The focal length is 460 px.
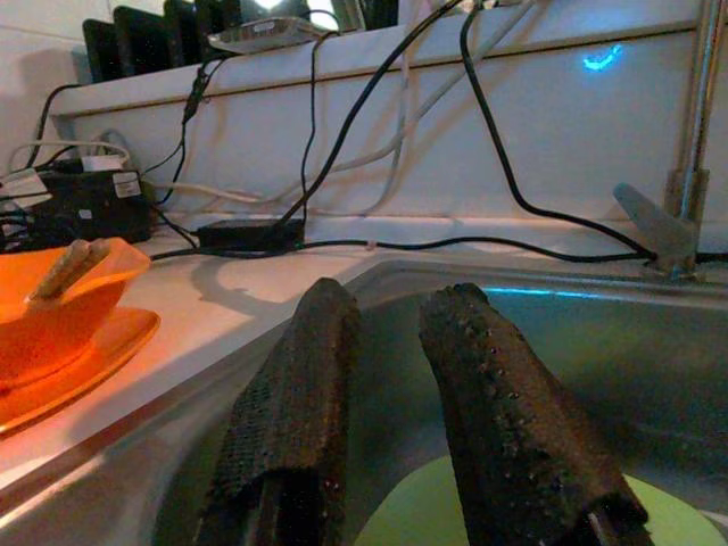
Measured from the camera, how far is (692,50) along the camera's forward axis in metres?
0.357

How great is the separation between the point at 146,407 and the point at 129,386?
0.035m

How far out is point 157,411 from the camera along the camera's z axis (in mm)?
240

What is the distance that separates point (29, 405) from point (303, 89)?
16.24 inches

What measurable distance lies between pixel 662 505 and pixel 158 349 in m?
0.338

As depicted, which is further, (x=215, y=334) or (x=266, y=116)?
(x=266, y=116)

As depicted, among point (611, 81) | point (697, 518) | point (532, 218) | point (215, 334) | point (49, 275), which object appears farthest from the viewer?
point (532, 218)

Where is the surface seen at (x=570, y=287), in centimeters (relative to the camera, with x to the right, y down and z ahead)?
(17.8, 1.6, 38.8)

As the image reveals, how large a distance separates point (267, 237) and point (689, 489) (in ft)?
1.572

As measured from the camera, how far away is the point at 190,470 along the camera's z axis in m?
0.213

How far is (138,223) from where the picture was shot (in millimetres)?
674

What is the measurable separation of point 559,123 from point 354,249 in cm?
25.3

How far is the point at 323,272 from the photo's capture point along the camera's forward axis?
1.554 feet

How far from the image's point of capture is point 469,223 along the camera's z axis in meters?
0.492

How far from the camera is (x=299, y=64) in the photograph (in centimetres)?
51.4

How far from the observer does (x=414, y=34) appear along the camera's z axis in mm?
427

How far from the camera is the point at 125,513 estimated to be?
0.582 ft

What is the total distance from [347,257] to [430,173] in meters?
0.131

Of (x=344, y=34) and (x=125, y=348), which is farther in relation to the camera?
(x=344, y=34)

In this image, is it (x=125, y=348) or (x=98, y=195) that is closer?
(x=125, y=348)

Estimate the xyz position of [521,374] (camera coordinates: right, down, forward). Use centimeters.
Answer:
(2.3, 1.6, 6.7)

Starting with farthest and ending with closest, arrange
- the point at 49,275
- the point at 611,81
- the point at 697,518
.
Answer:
the point at 611,81, the point at 697,518, the point at 49,275

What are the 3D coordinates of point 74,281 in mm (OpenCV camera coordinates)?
(-135, 6, 211)
